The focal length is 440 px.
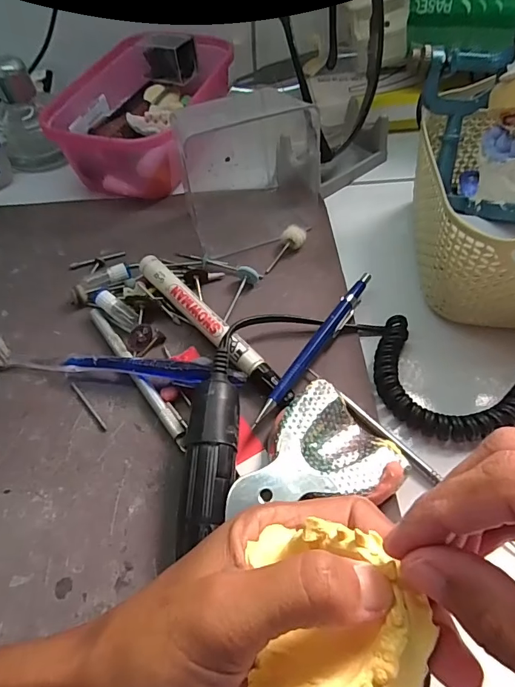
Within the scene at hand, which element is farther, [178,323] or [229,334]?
[178,323]

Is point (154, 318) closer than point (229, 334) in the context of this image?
No

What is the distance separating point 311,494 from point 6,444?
17.9 centimetres

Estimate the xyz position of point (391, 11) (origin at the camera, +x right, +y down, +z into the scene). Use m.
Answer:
(0.125, -0.309, 0.410)

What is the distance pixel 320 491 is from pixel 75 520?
130mm

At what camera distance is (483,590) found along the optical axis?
0.117m

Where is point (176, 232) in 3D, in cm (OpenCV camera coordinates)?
(-6.6, -8.9, 35.6)

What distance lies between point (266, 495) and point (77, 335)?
174 mm

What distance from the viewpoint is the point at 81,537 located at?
22.8 cm

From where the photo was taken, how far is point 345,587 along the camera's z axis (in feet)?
0.419

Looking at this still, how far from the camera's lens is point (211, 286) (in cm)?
32.2

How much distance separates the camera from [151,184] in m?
0.374

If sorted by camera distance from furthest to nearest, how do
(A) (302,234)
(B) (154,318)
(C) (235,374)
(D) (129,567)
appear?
(A) (302,234) > (B) (154,318) > (C) (235,374) > (D) (129,567)

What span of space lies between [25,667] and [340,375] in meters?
0.204

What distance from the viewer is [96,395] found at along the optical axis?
0.273 metres

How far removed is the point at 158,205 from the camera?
0.380 metres

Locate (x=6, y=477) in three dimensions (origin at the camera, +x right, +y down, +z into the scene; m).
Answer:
(-0.140, 0.075, 0.247)

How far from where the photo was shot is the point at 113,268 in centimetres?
32.1

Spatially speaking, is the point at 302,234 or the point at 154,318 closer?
the point at 154,318

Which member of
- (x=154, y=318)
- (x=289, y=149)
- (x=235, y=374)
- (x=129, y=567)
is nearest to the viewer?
(x=129, y=567)

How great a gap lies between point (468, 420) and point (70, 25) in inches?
25.98

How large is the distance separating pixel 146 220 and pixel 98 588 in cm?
27.2

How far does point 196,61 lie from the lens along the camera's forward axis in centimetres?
43.5
